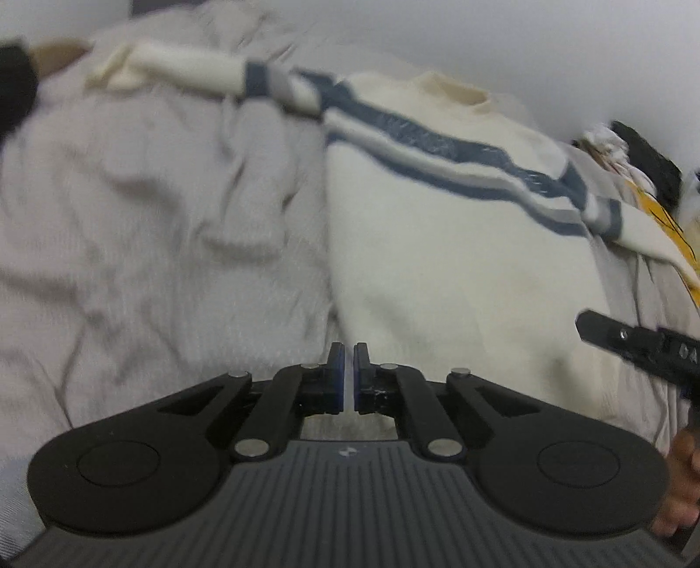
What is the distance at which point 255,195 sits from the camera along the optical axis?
0.959 ft

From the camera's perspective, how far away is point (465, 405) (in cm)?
7.9

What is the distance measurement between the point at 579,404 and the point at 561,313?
0.349 ft

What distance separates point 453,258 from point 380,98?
358 millimetres

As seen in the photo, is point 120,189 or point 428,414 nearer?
point 428,414

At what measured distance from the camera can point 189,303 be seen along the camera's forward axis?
22.9 centimetres

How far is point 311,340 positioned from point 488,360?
15.3 cm

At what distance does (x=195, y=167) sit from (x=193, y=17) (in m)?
0.837

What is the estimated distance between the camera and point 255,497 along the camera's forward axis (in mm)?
45

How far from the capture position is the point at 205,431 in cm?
6.1

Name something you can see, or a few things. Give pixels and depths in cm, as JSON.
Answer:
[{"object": "crumpled pale grey bed cover", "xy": [131, 209], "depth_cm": 26.2}]

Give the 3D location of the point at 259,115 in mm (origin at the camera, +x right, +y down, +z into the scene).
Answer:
(-121, -217, 396)

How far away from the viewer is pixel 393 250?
0.964 ft

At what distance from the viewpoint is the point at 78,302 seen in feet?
0.632

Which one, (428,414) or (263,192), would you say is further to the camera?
(263,192)

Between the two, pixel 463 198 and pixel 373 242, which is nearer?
pixel 373 242

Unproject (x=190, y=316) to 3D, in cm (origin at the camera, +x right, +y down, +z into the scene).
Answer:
(-11.8, 3.3, 22.4)

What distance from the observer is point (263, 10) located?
74.1 cm
